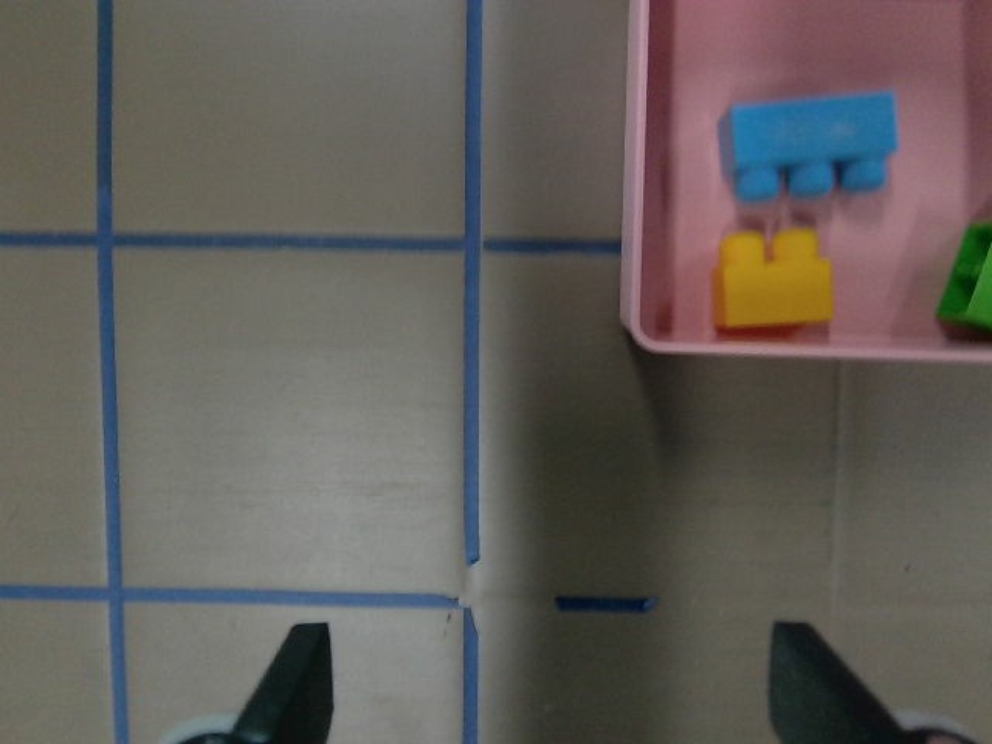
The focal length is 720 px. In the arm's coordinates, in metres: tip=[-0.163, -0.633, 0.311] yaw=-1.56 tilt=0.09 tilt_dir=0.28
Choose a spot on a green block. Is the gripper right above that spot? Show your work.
Green block: at (966, 303)
Where the gripper would land: (535, 450)
Error right in the image ≈ 0.271 m
Error up in the image ≈ 0.090 m
Image right, in the arm's axes = (cos(yaw), sin(yaw)) = (cos(-1.56), sin(-1.56)) = (0.011, -1.000)
Image up, in the arm's axes = (-sin(yaw), cos(yaw)) = (1.000, 0.011)
Move = error right × image right + error up × image up = 0.271 × (0.011, -1.000) + 0.090 × (1.000, 0.011) = (0.093, -0.270) m
New position = tip + move = (-0.163, -0.633) + (0.093, -0.270) = (-0.070, -0.903) m
Length of the move = √(0.093² + (-0.270)²) = 0.286 m
Lined up (within 0.02 m)? 0.286 ≥ 0.02, so no
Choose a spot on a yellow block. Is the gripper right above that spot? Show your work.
Yellow block: at (786, 290)
Where the gripper would land: (535, 450)
Error right in the image ≈ 0.153 m
Error up in the image ≈ 0.098 m
Image right, in the arm's axes = (cos(yaw), sin(yaw)) = (cos(-1.56), sin(-1.56)) = (0.011, -1.000)
Image up, in the arm's axes = (-sin(yaw), cos(yaw)) = (1.000, 0.011)
Move = error right × image right + error up × image up = 0.153 × (0.011, -1.000) + 0.098 × (1.000, 0.011) = (0.100, -0.152) m
New position = tip + move = (-0.163, -0.633) + (0.100, -0.152) = (-0.063, -0.785) m
Length of the move = √(0.100² + (-0.152)²) = 0.182 m
Lined up (within 0.02 m)? 0.182 ≥ 0.02, so no
